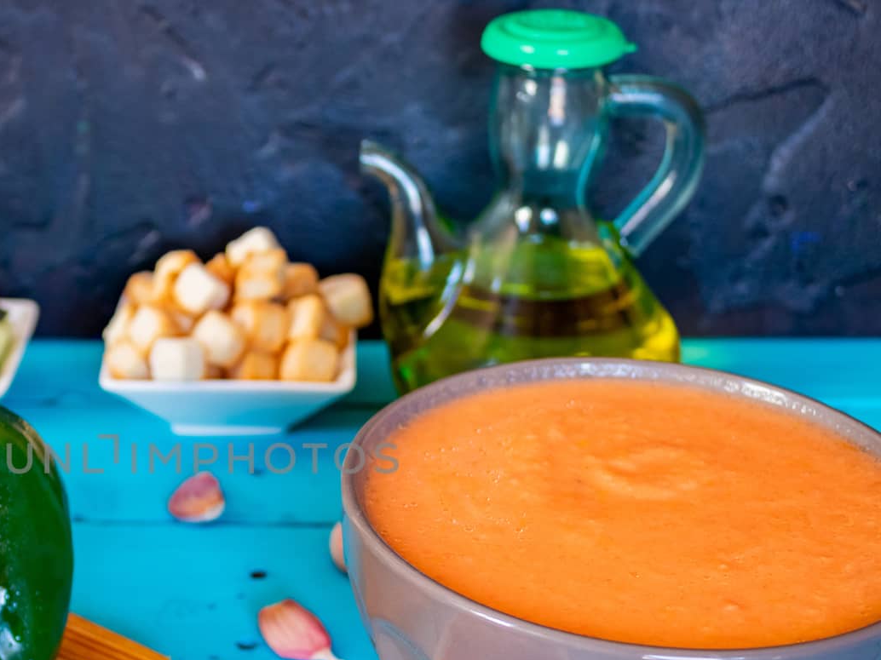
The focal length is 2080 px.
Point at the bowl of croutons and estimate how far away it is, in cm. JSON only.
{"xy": [233, 340], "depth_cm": 83.7}
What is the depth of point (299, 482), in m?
0.825
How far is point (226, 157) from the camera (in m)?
0.920
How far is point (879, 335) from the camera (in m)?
0.942
